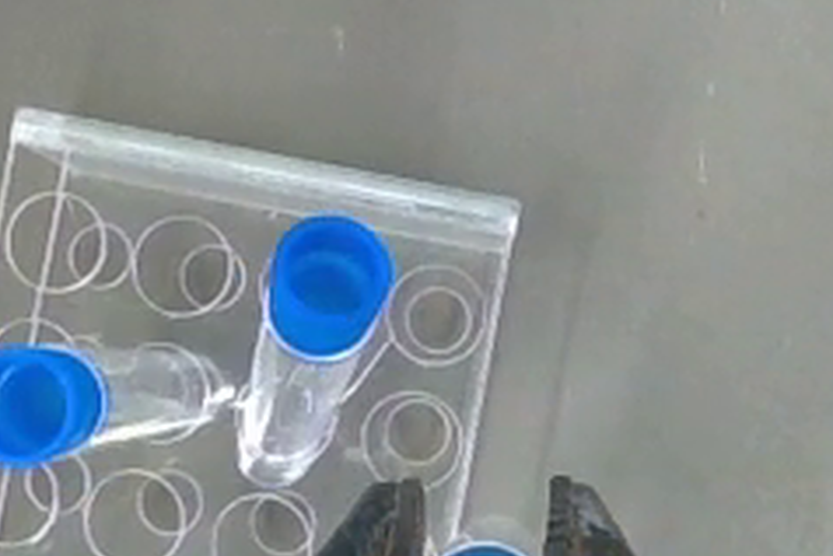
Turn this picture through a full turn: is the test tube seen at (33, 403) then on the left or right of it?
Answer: left
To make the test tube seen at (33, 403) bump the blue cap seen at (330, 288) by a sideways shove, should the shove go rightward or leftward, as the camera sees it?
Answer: rightward
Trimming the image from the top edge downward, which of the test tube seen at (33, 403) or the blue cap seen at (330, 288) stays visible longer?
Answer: the test tube
